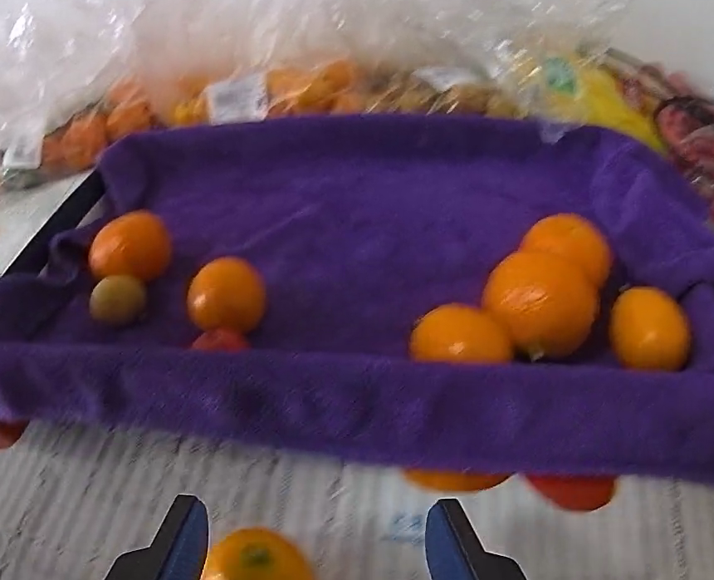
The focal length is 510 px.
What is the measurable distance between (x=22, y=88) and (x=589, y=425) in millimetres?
408

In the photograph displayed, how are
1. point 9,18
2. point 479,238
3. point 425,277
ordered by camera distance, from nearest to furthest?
point 425,277
point 479,238
point 9,18

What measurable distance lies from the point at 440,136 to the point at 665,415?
0.217 m

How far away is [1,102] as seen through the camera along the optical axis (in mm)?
314

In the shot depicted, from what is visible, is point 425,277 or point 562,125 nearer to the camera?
point 425,277

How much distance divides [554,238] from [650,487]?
10.7cm

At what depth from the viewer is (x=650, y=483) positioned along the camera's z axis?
0.152 metres

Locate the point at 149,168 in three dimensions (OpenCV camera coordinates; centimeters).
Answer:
(-13.8, -8.7, 32.4)

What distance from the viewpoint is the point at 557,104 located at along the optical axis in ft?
1.034

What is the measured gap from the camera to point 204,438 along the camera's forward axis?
0.582 feet

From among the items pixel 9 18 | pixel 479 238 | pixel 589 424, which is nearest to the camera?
pixel 589 424

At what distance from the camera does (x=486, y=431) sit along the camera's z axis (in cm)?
15.3

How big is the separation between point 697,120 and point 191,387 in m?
0.371

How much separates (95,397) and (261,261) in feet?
0.357

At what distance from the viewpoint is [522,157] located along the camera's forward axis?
0.980 ft

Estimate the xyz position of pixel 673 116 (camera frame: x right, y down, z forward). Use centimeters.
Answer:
(22.6, -13.3, 30.3)

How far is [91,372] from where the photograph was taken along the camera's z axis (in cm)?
16.7

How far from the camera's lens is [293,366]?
0.157 m

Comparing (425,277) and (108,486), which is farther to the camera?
(425,277)

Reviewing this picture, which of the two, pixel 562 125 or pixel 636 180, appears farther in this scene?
pixel 562 125

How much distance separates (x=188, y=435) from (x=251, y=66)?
0.284m

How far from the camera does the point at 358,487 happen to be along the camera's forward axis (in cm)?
16.2

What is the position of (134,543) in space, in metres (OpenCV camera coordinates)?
(-0.076, 0.084, 0.147)
